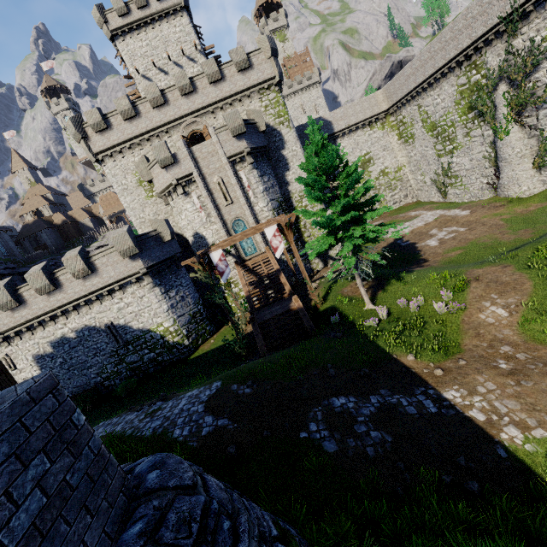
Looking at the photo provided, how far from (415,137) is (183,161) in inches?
1144

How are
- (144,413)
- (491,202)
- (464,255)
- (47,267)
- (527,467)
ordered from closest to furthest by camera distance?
1. (527,467)
2. (144,413)
3. (464,255)
4. (47,267)
5. (491,202)

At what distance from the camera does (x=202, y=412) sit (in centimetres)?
996

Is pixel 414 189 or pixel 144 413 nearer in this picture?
pixel 144 413

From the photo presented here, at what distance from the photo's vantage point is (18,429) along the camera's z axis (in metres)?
2.54

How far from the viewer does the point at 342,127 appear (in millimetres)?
36750

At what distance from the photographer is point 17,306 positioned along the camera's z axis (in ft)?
70.1

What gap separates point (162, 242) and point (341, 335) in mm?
17251

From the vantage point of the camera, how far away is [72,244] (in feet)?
200

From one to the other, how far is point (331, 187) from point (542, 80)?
19754 mm

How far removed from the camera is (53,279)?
2133 centimetres

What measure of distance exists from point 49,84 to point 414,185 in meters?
99.3

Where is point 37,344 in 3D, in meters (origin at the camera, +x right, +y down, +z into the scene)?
(-19.50, 5.82, 22.56)

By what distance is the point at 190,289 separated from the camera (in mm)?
25391

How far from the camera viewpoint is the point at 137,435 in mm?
9680

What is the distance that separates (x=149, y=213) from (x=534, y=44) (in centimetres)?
3474

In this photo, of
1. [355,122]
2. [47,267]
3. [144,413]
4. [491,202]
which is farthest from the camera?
[355,122]

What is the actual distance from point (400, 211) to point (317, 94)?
48717 mm

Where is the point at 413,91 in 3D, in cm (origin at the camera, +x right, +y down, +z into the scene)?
(1611, -2104, 3153)

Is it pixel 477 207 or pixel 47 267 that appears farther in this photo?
pixel 477 207

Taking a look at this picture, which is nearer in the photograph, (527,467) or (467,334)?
(527,467)

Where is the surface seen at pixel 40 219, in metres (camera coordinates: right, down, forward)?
(-50.14, -11.68, 58.88)

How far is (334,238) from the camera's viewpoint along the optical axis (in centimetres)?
1652
